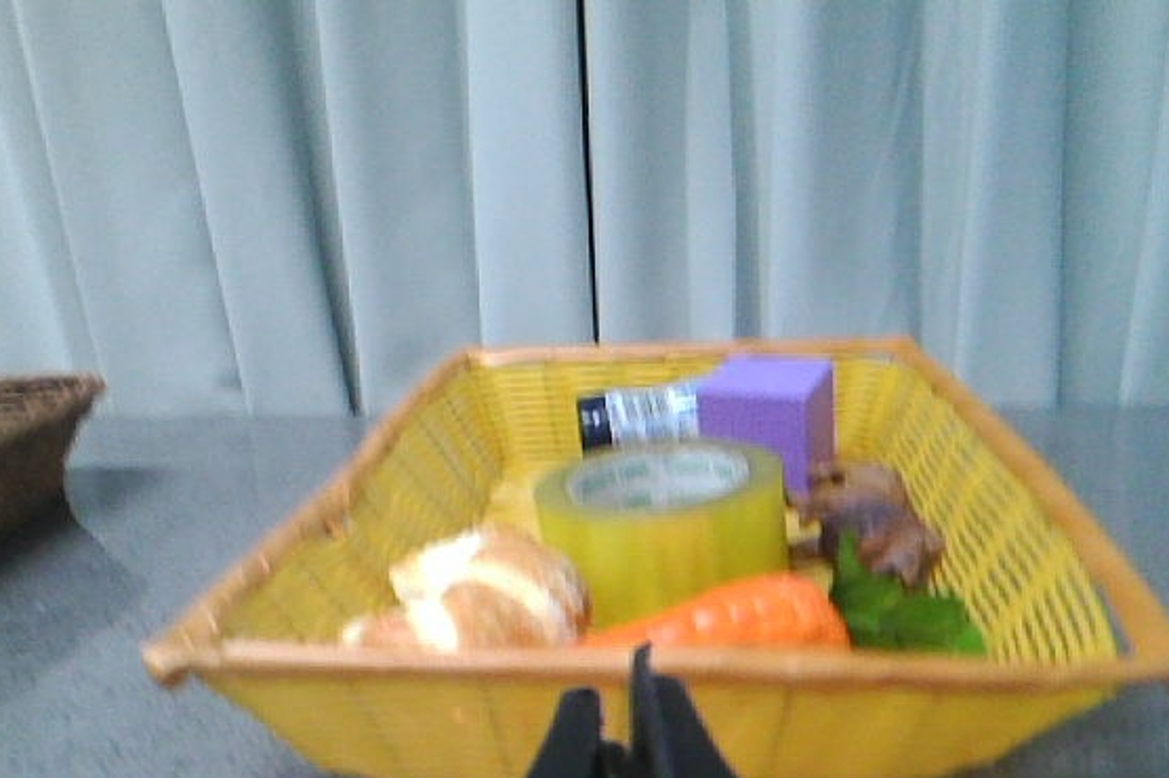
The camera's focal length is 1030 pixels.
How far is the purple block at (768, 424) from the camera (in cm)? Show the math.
Real size ≈ 7.5 cm
Endpoints: (701, 424), (833, 424)
Size in pixels = 833 − 701 = 132 px
Depth = focal length × real size ÷ size in pixels = 1030 × 7.5 ÷ 132 = 58.5 cm
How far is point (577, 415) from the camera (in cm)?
60.4
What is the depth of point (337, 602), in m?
0.39
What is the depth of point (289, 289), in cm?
78.6
